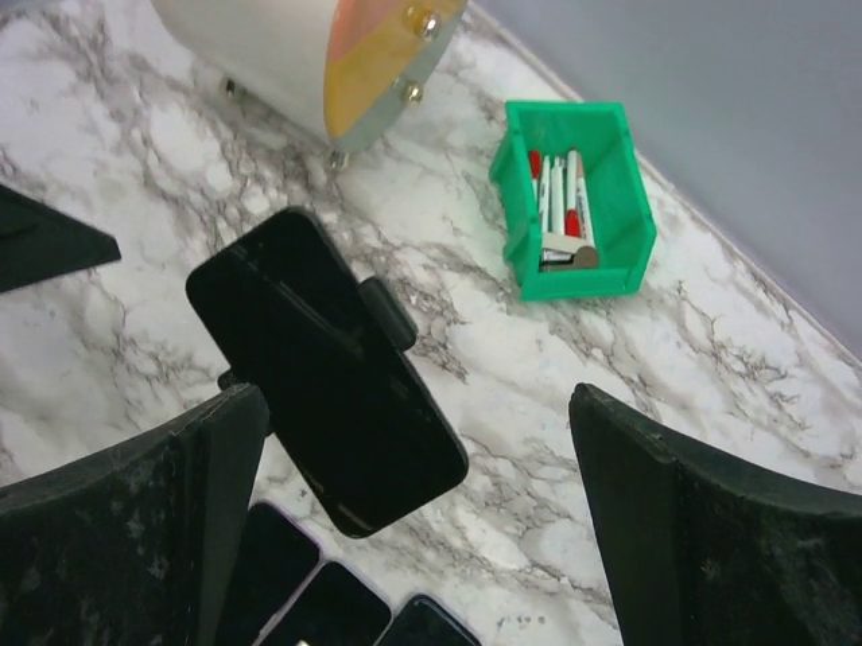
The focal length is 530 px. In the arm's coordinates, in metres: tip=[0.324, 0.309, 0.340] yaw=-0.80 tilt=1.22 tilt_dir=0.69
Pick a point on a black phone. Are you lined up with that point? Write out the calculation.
Black phone: pixel (357, 420)
Where the gripper would land, going straight down: (383, 439)
Offset right in the picture ≈ -0.012 m
Offset up in the picture ≈ 0.009 m
Picture right, in the arm's axes = (cos(yaw), sin(yaw)) = (cos(-0.80), sin(-0.80)) = (0.697, -0.717)
Picture up, in the arm's axes = (-sin(yaw), cos(yaw)) = (0.717, 0.697)
Move = offset right · picture right + offset up · picture up = -0.012 · (0.697, -0.717) + 0.009 · (0.717, 0.697) = (-0.002, 0.015) m
Target = tip + move = (0.324, 0.309) + (-0.002, 0.015) = (0.322, 0.324) m
Length of the move = √((-0.002)² + 0.015²) = 0.015 m
Lined up (within 0.02 m)? 0.015 < 0.02, so yes
